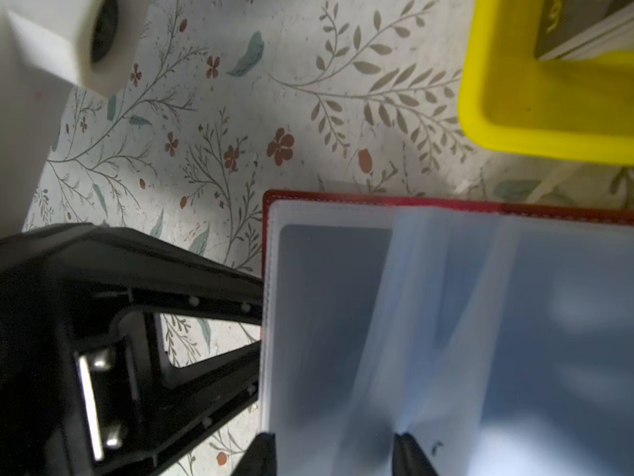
Report the depth value at the point at (x=356, y=44). In mm, please.
Answer:
145
What is the distance between the camera and the point at (x=216, y=365)? In mm, please.
Answer:
116
the point at (x=141, y=157) vs the point at (x=37, y=290), which is further away
Answer:
point at (x=141, y=157)
What is the distance between the point at (x=255, y=231) and the point at (x=356, y=44), measured point to point? In mm, please.
Answer:
94
How distant is the point at (x=541, y=324) from the point at (x=174, y=406)? In mm, please.
Answer:
112
Please tell me the depth of the point at (x=541, y=324) as seen from the camera. In mm, please.
Answer:
96
Q: distance between the point at (x=216, y=365) and the point at (x=141, y=157)? In mm, please.
Answer:
181
